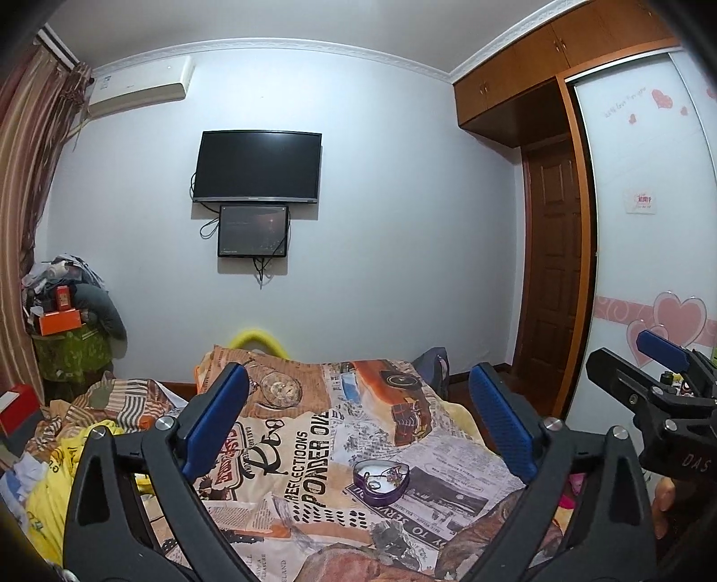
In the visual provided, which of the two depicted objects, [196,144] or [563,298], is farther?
[563,298]

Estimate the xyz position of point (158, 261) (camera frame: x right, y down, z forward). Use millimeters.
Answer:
(-1179, -157, 1305)

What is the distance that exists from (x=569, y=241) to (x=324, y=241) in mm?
1745

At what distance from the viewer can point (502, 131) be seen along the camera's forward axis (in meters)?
1.708

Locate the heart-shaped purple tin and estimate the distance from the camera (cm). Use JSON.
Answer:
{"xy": [382, 481], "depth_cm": 39.5}

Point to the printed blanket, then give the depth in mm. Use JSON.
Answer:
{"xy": [309, 447], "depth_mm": 497}

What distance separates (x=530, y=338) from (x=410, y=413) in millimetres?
1785

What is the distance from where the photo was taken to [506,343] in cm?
220.2

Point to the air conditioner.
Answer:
(139, 84)

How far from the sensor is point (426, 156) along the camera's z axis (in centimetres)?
174.5

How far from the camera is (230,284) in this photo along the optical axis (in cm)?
146.5

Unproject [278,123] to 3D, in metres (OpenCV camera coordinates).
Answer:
(-0.500, -1.017, 1.426)

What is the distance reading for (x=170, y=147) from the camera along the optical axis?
4.036ft

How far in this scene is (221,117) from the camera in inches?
51.47

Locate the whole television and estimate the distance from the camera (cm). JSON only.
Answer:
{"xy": [257, 165], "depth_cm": 136.5}

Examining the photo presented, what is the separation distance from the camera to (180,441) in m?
0.064

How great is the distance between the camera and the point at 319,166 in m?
1.476

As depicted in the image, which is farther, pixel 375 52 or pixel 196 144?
pixel 375 52

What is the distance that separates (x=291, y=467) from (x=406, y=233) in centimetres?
156.2

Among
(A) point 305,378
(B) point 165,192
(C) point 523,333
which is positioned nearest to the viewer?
(A) point 305,378

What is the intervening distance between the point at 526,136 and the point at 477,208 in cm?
79.8
